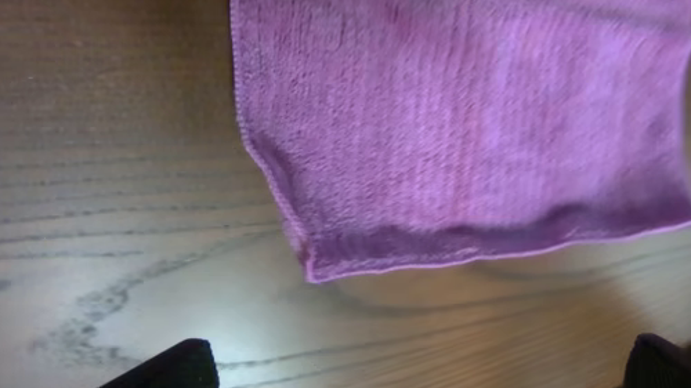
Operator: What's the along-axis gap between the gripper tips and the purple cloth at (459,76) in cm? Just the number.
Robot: 18.0
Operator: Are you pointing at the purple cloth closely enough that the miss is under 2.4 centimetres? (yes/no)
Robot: no
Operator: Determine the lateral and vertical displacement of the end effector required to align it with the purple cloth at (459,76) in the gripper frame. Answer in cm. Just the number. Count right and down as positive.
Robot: 2.6, -2.5
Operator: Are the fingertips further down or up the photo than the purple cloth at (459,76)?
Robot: down
